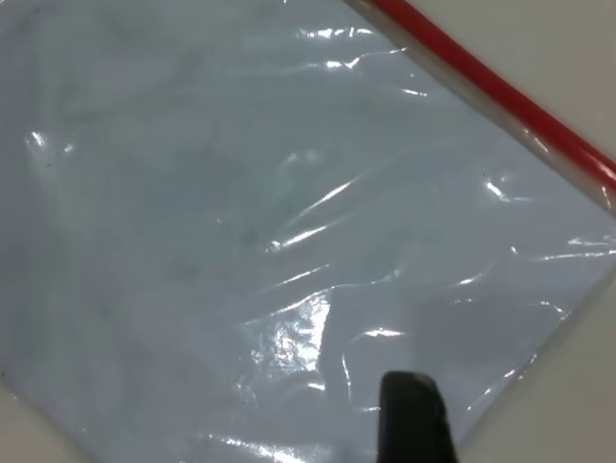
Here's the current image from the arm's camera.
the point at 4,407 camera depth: 35 centimeters
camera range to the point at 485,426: 34 centimeters
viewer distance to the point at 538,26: 35 centimeters
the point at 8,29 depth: 37 centimeters
